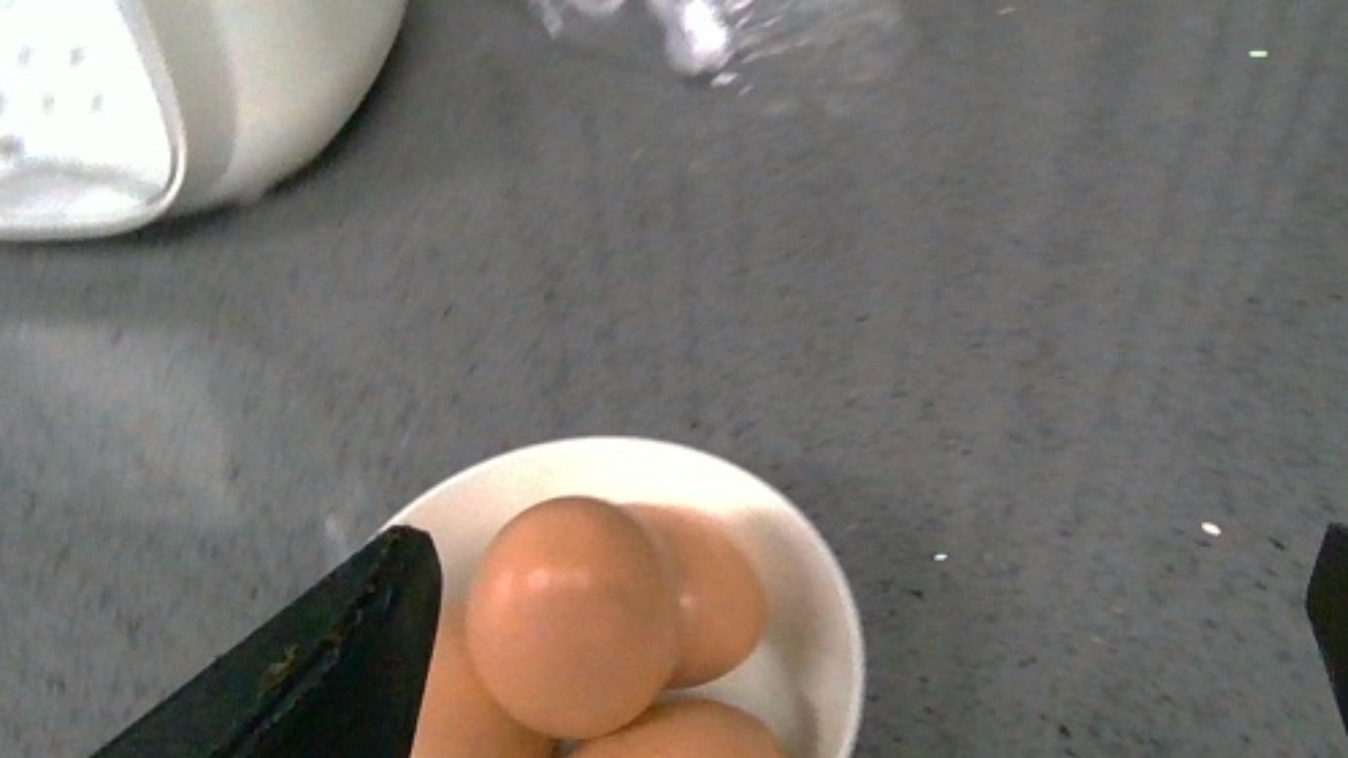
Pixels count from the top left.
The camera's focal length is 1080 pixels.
[INFO] the egg located at (572, 602) physical width: 3.9 centimeters
[INFO] farther item, the white bowl vs the egg located at (572, 602): the white bowl
[INFO] the white bowl located at (799, 680) to the egg located at (572, 602) dist: 6.8 centimeters
